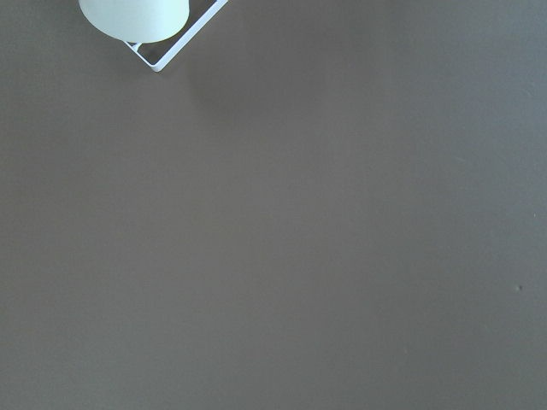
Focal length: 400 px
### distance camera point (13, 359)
Around 14.8 in.

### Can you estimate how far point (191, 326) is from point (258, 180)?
My estimate is 6.0 in.

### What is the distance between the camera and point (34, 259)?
About 14.8 in.

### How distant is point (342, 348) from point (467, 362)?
Straight line: 4.8 in.

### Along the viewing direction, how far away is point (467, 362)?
Roughly 15.0 in from the viewpoint.

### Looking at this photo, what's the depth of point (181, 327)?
About 14.9 in.

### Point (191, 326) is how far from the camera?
The camera is 14.9 in from point (191, 326).

